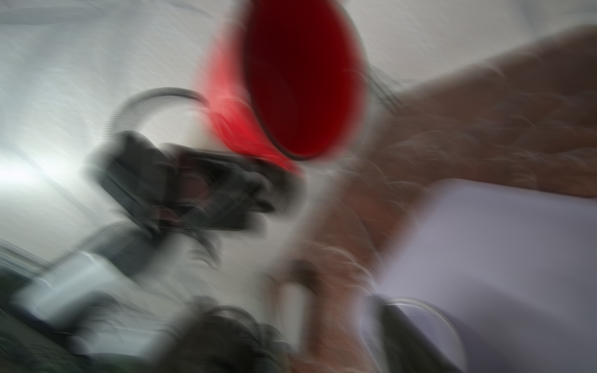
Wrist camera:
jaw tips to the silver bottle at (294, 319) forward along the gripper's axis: 194 millimeters
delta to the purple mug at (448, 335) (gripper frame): Right: 125 millimeters, down: 83 millimeters, forward: 35 millimeters
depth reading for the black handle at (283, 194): 126 millimeters
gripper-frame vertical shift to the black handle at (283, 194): Up: 28 millimeters
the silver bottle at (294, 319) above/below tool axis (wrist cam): Down: 308 millimeters
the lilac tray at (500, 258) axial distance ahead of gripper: 113 millimeters
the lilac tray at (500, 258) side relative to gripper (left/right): Right
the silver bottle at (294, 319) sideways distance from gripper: Right: 10 millimeters
